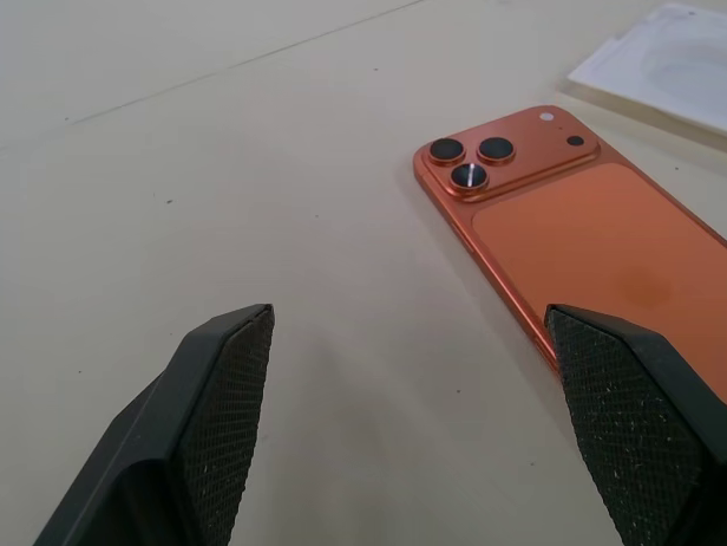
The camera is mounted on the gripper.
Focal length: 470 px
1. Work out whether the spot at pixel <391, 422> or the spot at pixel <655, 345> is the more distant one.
spot at pixel <391, 422>
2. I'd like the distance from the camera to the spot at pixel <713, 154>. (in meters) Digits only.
0.191
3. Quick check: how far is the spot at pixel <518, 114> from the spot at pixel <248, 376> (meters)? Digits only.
0.181
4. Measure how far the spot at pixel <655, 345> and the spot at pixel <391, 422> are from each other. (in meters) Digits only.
0.075
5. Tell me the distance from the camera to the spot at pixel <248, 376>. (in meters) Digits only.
0.084
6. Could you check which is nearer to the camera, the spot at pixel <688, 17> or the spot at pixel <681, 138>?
spot at pixel <681, 138>
